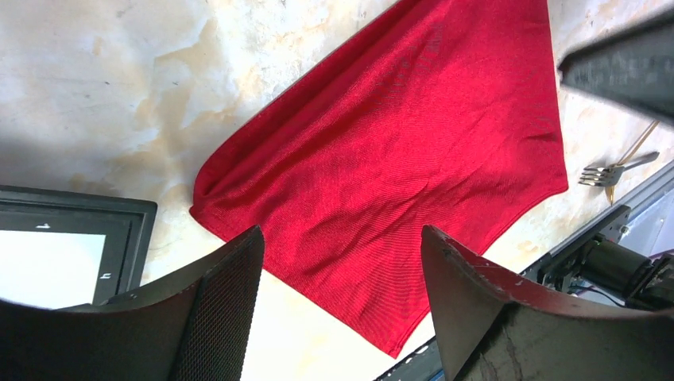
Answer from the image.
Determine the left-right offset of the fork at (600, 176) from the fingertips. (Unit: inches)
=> It's 11.6 in right.
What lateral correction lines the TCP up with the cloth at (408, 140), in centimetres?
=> Around 4.1 cm right.
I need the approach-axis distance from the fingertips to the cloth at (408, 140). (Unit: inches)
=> 3.2 in or so.
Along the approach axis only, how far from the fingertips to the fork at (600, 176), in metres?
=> 0.182 m.
